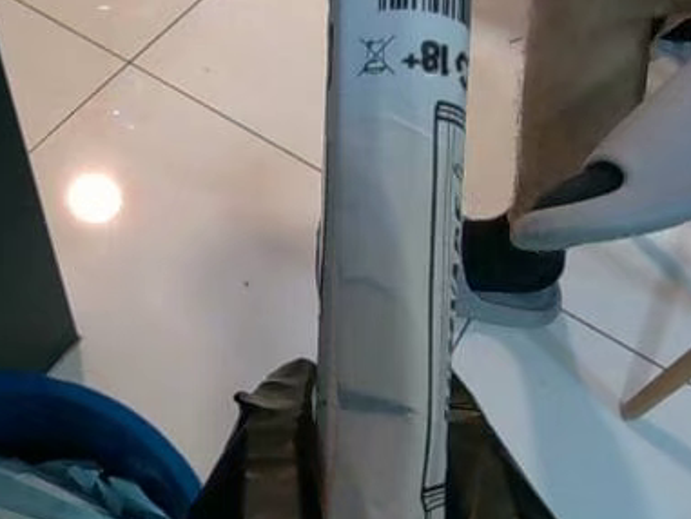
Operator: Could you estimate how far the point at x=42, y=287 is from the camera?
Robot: Its depth is about 629 millimetres.
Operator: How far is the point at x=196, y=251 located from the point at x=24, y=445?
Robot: Just about 362 millimetres.
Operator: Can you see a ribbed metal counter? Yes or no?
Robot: No
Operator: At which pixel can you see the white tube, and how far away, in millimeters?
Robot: x=398, y=236, 66 millimetres
